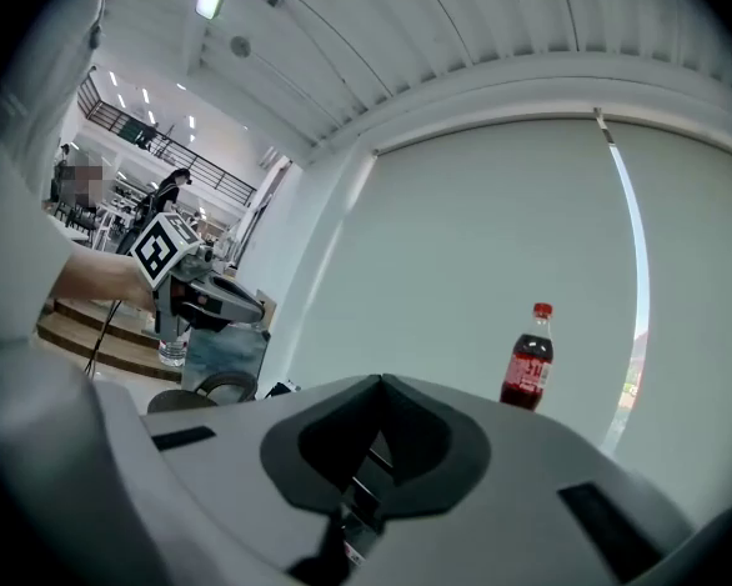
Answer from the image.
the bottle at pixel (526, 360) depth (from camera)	200 millimetres
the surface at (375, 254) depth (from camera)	1146 millimetres
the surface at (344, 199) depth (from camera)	1448 millimetres
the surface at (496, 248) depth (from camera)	673 millimetres
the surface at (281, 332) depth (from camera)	1341 millimetres
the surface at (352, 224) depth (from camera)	1413 millimetres
